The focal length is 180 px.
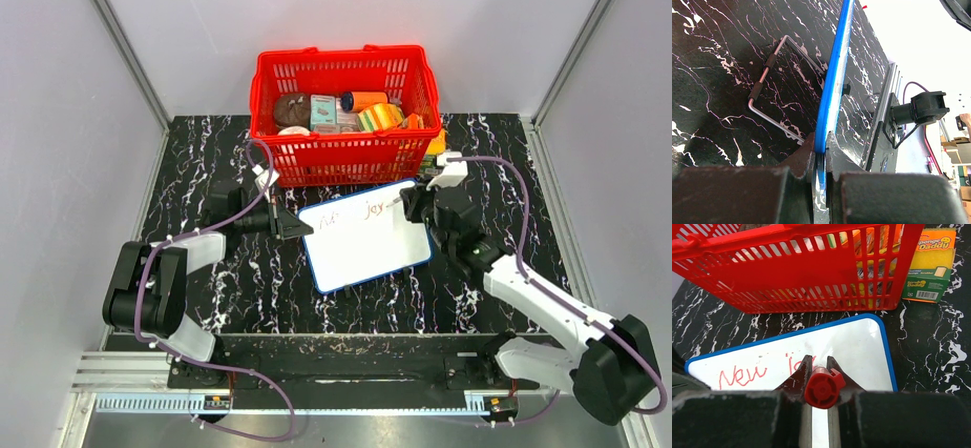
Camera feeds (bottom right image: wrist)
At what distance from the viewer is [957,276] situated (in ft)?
1.205

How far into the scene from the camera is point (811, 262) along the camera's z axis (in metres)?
0.262

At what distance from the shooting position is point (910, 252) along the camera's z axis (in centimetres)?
22.6

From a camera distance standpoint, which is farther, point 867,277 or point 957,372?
point 957,372

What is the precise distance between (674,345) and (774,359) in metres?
0.474

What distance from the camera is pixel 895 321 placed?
36.7 centimetres

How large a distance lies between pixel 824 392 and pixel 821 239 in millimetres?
212

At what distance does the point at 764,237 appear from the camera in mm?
220

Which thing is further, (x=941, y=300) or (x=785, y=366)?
(x=941, y=300)

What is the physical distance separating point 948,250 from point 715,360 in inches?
16.91

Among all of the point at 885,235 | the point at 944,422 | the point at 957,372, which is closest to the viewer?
the point at 944,422

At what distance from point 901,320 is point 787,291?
0.232 meters

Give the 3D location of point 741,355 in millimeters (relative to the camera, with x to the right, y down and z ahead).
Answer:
(-116, 24, 260)

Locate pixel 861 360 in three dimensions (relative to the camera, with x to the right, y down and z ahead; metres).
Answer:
(0.048, 0.028, 0.233)

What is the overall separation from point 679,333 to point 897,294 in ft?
2.036

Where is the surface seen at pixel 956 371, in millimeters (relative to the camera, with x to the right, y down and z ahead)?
(222, 56, 300)

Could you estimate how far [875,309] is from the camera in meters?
0.376

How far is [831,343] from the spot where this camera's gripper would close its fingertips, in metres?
0.087

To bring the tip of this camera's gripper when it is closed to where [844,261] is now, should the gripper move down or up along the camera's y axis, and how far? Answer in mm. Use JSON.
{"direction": "up", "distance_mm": 125}

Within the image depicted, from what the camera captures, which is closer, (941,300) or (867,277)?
(867,277)

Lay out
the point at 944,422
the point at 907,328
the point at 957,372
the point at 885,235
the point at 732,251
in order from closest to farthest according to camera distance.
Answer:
1. the point at 944,422
2. the point at 885,235
3. the point at 732,251
4. the point at 957,372
5. the point at 907,328

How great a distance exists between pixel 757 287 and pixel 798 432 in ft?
1.096

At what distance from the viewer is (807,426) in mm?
79

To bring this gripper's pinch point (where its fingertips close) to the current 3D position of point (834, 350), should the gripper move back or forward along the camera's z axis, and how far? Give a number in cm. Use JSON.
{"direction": "forward", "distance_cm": 8.7}

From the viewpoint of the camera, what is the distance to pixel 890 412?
0.032 m

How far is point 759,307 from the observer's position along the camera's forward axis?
0.433m

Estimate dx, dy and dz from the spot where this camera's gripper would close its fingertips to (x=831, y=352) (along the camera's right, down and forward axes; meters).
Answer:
(0.013, -0.001, 0.088)
